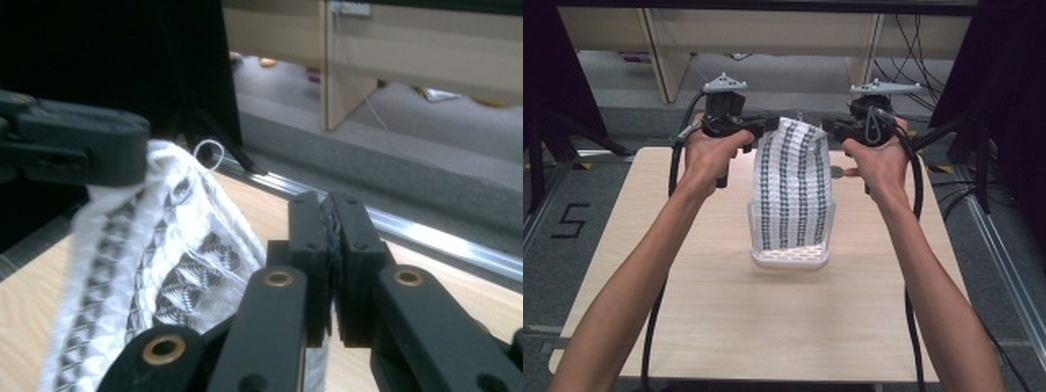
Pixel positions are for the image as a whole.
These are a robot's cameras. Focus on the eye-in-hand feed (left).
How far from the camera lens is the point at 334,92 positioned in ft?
5.579

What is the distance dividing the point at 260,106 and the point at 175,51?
0.786 meters

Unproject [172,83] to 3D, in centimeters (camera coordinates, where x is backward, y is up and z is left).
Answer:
(-145.6, 45.0, 35.4)

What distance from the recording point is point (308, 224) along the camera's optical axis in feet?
0.291

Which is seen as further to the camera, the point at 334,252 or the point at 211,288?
the point at 211,288

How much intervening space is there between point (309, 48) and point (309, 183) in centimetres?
63.1

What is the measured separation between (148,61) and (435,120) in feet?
4.690

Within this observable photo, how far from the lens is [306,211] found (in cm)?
9.6

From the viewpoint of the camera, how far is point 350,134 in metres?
1.786

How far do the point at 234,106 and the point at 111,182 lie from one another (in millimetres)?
1364

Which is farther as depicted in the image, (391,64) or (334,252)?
(391,64)

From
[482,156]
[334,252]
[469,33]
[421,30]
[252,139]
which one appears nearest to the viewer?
[334,252]

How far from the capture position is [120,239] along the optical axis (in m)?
0.152

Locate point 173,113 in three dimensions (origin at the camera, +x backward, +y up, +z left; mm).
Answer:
(-1551, 353, 369)

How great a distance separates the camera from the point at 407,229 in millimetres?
1298

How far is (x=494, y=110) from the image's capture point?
1.837 m

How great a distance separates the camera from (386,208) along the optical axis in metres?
1.415

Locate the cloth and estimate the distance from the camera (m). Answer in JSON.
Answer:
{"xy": [156, 270], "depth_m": 0.152}
